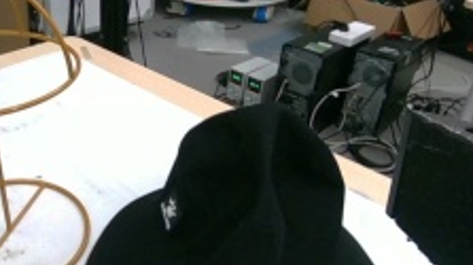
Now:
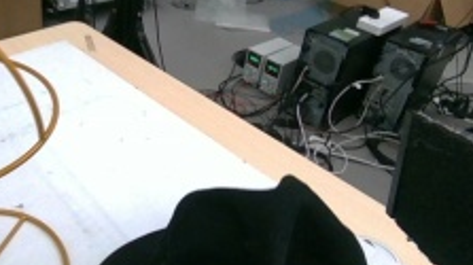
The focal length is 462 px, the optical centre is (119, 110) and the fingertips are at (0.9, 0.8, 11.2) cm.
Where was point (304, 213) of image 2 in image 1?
[285, 121]
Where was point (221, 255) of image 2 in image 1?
[221, 162]
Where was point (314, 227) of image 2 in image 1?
[294, 136]
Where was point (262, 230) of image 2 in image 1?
[252, 131]
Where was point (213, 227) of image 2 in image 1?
[213, 143]
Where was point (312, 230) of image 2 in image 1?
[293, 138]
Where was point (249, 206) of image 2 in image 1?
[241, 117]
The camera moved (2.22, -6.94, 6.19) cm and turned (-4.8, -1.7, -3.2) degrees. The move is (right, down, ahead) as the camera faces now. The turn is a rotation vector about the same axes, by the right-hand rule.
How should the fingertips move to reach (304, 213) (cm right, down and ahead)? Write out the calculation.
Match in image 1: (285, 121)
Lens distortion: small
With the camera's turn undone = (285, 121) rotated by (4.8, 1.7, 3.2) degrees = (301, 92)
Disparity in y = 92 - 213 = -121 px
Pixels from centre = 92 - 110 = -18 px
Depth = (focal length · move down - pixels from centre · move ahead) / disparity = (462 · (-6.94) - (-18) · 6.19) / (-121) = (-3206.28 - (-111.42)) / (-121) = -3094.86 / (-121) = 25.6 cm
Right of the camera = (x - centre x) · depth / focal length = (304 - 119) · 25.6 / 462 = 10.3 cm
Down from the camera = (y - centre y) · depth / focal length = (213 - 110) · 25.6 / 462 = 5.7 cm
Offset = (right, down, depth) - fingertips = (10.3, 5.7, 25.6) - (0.9, 0.8, 11.2) = (9.4, 4.9, 14.4) cm
Would closing now pinch that exact spot? no
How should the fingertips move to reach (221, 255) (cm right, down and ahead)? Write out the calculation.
Match in image 1: (221, 162)
Lens distortion: small
With the camera's turn undone = (221, 162) rotated by (4.8, 1.7, 3.2) degrees = (233, 129)
Disparity in y = 129 - 255 = -126 px
Pixels from centre = 129 - 110 = 19 px
Depth = (focal length · move down - pixels from centre · move ahead) / disparity = (462 · (-6.94) - 19 · 6.19) / (-126) = (-3206.28 - 117.61) / (-126) = -3323.89 / (-126) = 26.4 cm
Right of the camera = (x - centre x) · depth / focal length = (221 - 119) · 26.4 / 462 = 5.8 cm
Down from the camera = (y - centre y) · depth / focal length = (255 - 110) · 26.4 / 462 = 8.3 cm
Offset = (right, down, depth) - fingertips = (5.8, 8.3, 26.4) - (0.9, 0.8, 11.2) = (4.9, 7.5, 15.2) cm
Would closing now pinch that exact spot? no
